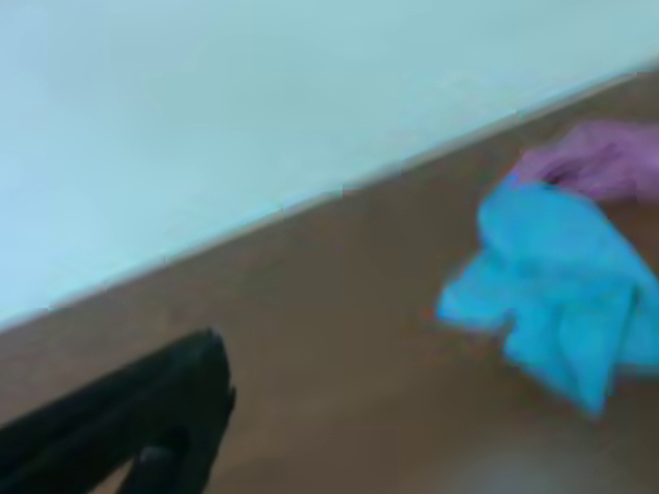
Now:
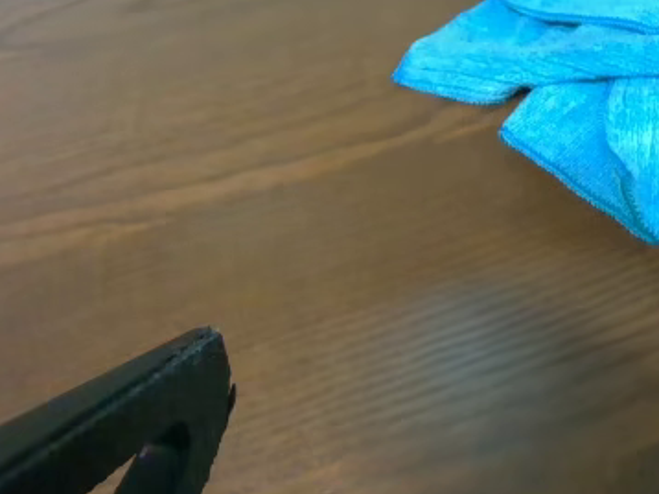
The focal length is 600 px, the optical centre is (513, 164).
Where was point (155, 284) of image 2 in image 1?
[315, 468]
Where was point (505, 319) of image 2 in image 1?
[513, 466]
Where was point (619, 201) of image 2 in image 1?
[571, 387]
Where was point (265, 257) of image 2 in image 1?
[376, 444]
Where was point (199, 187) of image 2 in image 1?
[328, 402]
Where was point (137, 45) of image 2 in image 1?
[268, 304]
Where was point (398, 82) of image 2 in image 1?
[438, 318]
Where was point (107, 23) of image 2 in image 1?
[244, 288]
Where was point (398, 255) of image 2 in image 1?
[451, 434]
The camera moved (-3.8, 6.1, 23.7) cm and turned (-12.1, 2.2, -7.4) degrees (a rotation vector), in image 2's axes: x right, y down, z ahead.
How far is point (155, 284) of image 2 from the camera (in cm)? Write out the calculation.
Match in image 1: (315, 468)
Lens distortion: small
Corrected for the turn = (315, 468) rotated by (12.1, -2.2, 7.4) degrees = (277, 299)
Shift in x = 277 - 155 = 122 px
Pixels from centre = 277 - 513 = -236 px
Depth = (focal length · move right - pixels from centre · move ahead) / shift = (600 · (-3.8) - (-236) · 23.7) / 122 = (-2280 - (-5593.2)) / 122 = 3313.2 / 122 = 27.2 cm
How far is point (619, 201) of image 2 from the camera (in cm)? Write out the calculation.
Match in image 1: (571, 387)
Lens distortion: small
Corrected for the turn = (571, 387) rotated by (12.1, -2.2, 7.4) degrees = (526, 255)
Shift in x = 526 - 619 = -93 px
Pixels from centre = 526 - 513 = 13 px
Depth = (focal length · move right - pixels from centre · move ahead) / shift = (600 · (-3.8) - 13 · 23.7) / (-93) = (-2280 - 308.1) / (-93) = -2588.1 / (-93) = 27.8 cm
